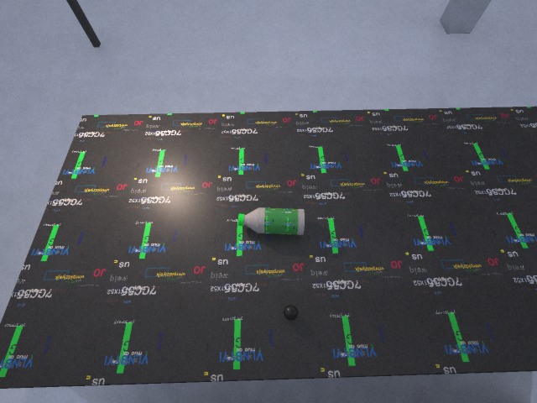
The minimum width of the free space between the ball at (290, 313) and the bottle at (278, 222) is 164mm.
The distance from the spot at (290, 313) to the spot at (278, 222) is 203mm.
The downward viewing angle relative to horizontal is 62 degrees.
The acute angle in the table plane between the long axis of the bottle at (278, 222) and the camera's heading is 88 degrees.
